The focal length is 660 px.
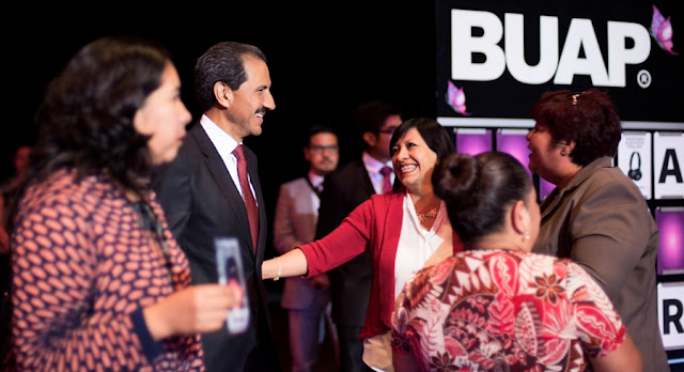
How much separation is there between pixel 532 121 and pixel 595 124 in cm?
184

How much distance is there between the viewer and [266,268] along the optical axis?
254 centimetres

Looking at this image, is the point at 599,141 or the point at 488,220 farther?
the point at 599,141

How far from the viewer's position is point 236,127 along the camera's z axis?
2660mm

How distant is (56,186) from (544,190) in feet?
11.0

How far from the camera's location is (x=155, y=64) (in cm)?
135

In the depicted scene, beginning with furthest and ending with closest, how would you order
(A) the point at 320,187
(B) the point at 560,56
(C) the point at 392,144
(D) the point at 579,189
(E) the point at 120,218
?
1. (A) the point at 320,187
2. (B) the point at 560,56
3. (C) the point at 392,144
4. (D) the point at 579,189
5. (E) the point at 120,218

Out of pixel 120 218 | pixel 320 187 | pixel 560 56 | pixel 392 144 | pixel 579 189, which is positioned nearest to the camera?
pixel 120 218

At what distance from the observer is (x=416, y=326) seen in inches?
62.6

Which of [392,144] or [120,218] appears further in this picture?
[392,144]

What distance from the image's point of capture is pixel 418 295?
5.23 feet

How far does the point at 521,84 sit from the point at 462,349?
2772mm

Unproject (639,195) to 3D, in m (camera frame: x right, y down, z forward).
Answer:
(0.94, 0.03, 2.07)

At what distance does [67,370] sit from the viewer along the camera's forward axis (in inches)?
48.7

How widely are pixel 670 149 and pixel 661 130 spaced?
0.43 feet

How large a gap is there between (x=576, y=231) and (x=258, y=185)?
1.32 m

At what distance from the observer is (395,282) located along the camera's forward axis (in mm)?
2562

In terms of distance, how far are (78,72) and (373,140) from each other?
3080mm

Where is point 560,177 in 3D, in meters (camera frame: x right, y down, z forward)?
(0.76, -0.03, 2.29)

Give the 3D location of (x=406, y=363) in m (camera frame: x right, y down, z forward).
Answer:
(0.17, 0.47, 1.73)

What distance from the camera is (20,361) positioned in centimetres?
128

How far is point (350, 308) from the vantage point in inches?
153

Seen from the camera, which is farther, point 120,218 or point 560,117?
point 560,117
